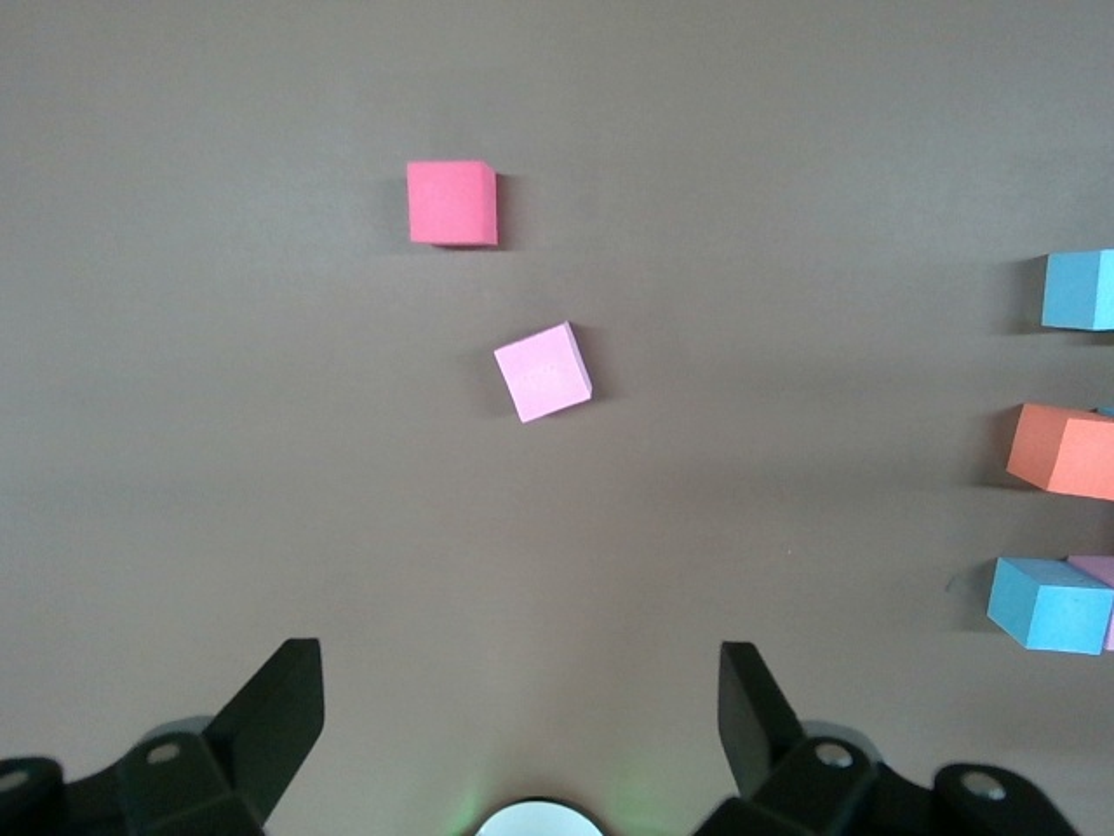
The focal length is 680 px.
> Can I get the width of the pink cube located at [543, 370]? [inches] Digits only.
2.4
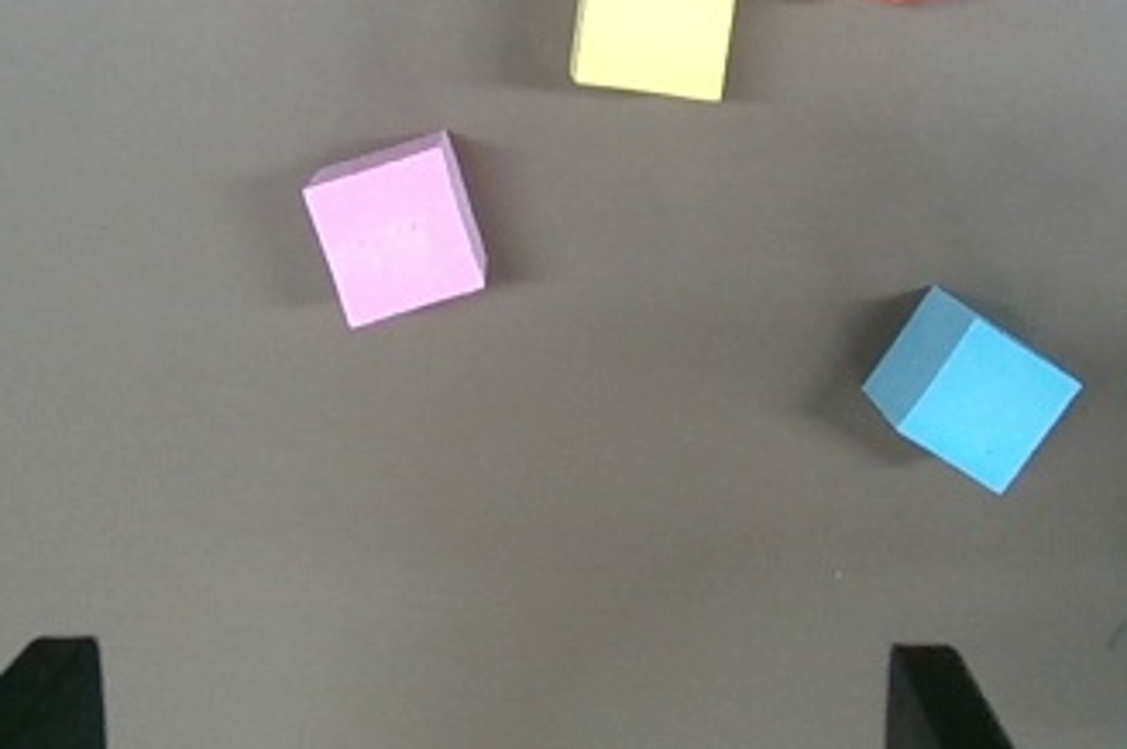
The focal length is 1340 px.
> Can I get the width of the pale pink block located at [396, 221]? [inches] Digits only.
2.5
